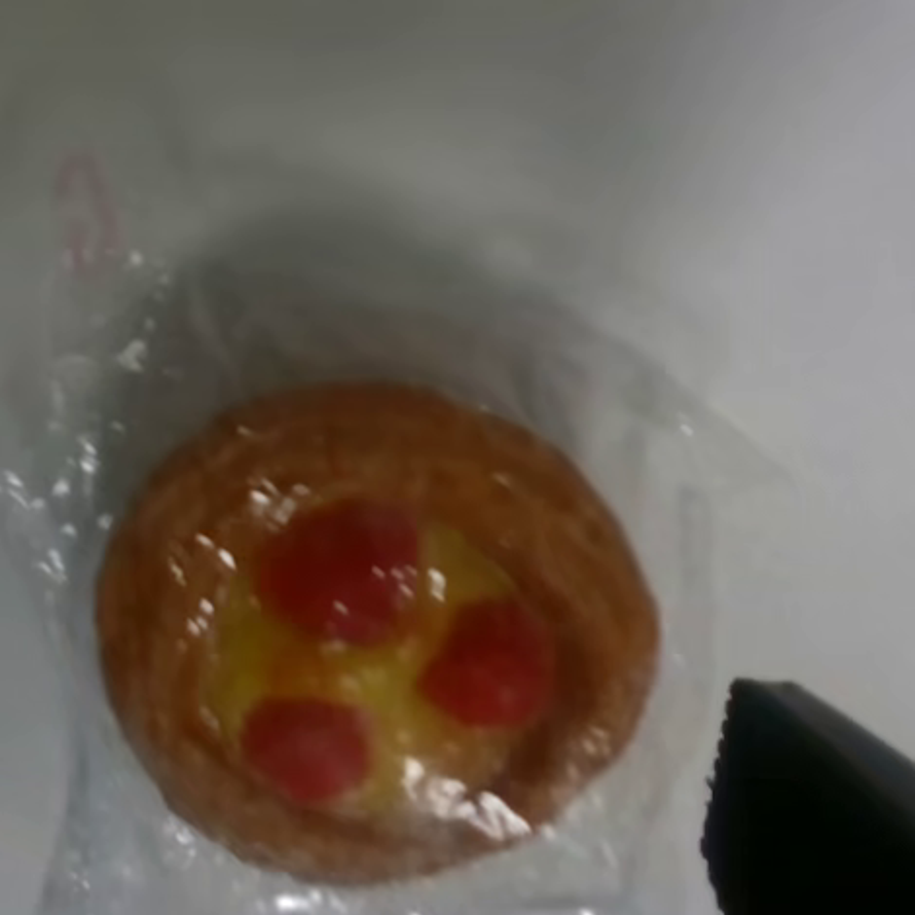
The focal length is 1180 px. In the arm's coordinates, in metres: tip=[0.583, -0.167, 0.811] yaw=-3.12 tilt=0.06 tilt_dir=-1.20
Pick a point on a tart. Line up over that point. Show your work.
Tart: pixel (374, 631)
Going straight down, the gripper lands at: (314, 649)
Error right in the image ~ 0.007 m
Error up in the image ~ 0.003 m
Image right, in the arm's axes = (cos(yaw), sin(yaw)) = (cos(-3.12), sin(-3.12)) = (-1.000, -0.022)
Image up, in the arm's axes = (-sin(yaw), cos(yaw)) = (0.022, -1.000)
Move = error right * image right + error up * image up = 0.007 * (-1.000, -0.022) + 0.003 * (0.022, -1.000) = (-0.007, -0.003) m
New position = tip + move = (0.583, -0.167) + (-0.007, -0.003) = (0.576, -0.170) m
Length of the move = sqrt((-0.007)**2 + (-0.003)**2) = 0.008 m
Lined up before moving (within 0.02 m)? 0.008 < 0.02, so yes
